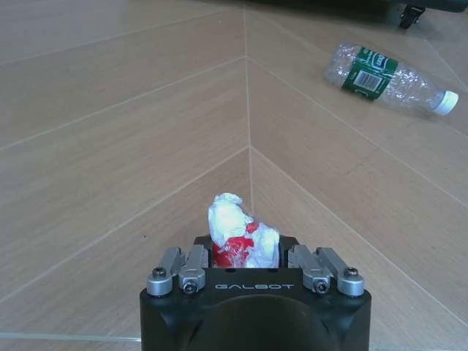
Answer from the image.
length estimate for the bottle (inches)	7.1
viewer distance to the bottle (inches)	15.5
